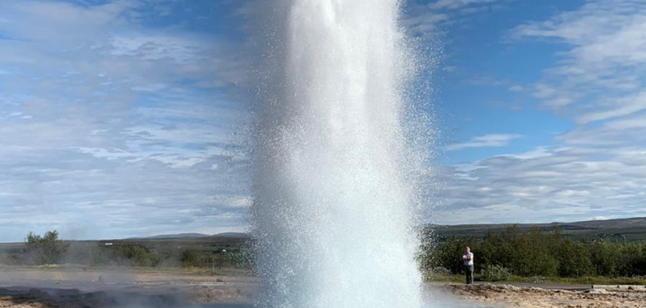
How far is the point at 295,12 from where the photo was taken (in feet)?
50.4

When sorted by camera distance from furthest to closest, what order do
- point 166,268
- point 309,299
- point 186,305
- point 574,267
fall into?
point 166,268 > point 574,267 > point 186,305 > point 309,299

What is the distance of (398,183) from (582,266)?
60.2 ft

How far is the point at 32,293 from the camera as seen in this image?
20826 millimetres

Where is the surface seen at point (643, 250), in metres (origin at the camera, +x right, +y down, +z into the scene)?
(14.79, 4.45, 29.94)

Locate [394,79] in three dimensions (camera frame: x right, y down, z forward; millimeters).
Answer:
(1794, -1869, 16441)

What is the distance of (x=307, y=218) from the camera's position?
551 inches

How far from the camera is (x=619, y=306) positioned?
16333 millimetres

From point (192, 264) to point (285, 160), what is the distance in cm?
2861

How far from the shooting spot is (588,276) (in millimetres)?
29300

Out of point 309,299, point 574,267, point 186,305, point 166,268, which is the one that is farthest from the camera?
point 166,268

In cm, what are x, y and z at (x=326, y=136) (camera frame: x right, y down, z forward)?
(9, -40, 1464)

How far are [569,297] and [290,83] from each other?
1046cm

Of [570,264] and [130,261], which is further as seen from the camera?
[130,261]

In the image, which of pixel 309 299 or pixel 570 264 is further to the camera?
pixel 570 264

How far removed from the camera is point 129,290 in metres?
22.5

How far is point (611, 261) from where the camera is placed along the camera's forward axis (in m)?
30.0

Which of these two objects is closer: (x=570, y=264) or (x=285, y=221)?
(x=285, y=221)

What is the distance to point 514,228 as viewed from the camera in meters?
33.9

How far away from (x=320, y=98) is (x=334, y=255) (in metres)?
3.58

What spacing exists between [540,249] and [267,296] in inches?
799

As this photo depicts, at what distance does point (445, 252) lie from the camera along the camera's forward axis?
1314 inches

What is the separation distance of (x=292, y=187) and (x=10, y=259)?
39621 millimetres
